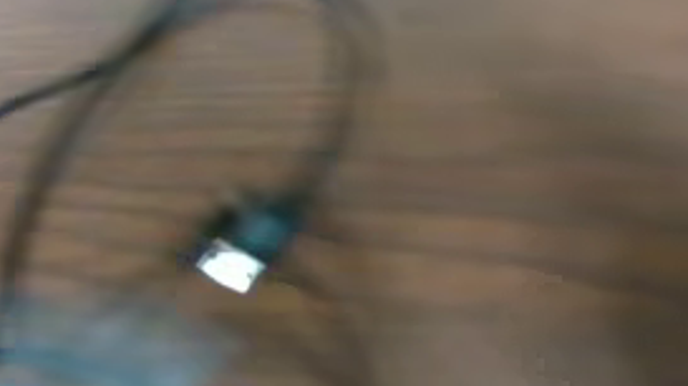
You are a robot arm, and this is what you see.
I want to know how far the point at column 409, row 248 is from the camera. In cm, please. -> Looks like 26.9 centimetres.
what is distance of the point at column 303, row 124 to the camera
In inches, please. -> About 12.3 inches from the camera.
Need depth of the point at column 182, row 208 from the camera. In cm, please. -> Its depth is about 31.6 centimetres.
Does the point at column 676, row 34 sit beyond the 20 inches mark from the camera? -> no
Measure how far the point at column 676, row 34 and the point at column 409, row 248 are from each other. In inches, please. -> About 4.6 inches apart.
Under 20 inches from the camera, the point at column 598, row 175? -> yes
